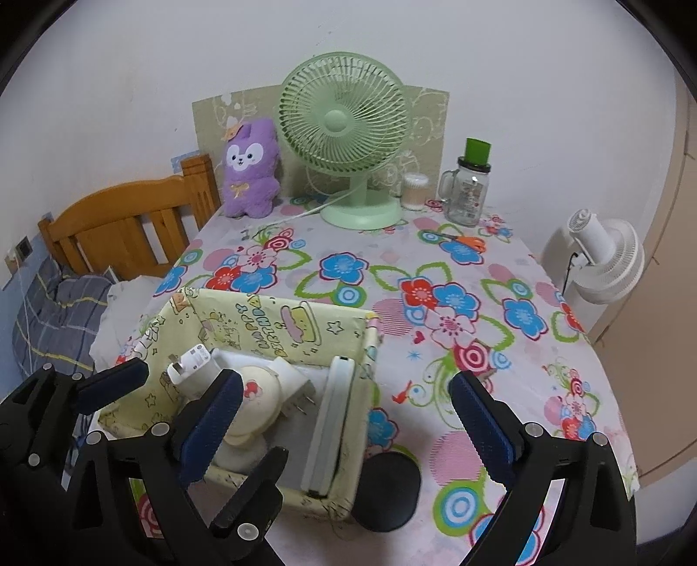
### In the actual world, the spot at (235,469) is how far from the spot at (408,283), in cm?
about 32.4cm

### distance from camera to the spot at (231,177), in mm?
about 492mm

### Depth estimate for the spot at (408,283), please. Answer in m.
about 0.387m

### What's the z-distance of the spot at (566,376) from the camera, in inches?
about 10.0in

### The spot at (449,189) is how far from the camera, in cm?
about 50.6cm

